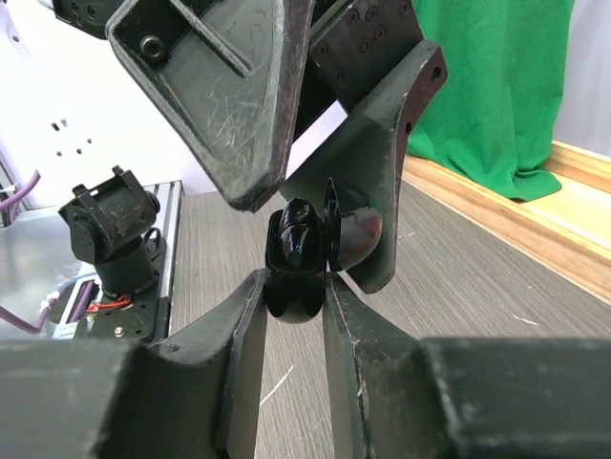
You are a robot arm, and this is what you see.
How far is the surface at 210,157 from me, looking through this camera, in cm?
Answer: 9.1 centimeters
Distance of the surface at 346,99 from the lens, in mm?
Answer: 172 millimeters
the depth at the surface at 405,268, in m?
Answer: 0.472 meters
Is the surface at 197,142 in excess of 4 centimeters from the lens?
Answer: Yes
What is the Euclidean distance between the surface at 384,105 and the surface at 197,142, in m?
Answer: 0.101 meters
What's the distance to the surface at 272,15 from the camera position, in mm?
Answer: 100 millimeters
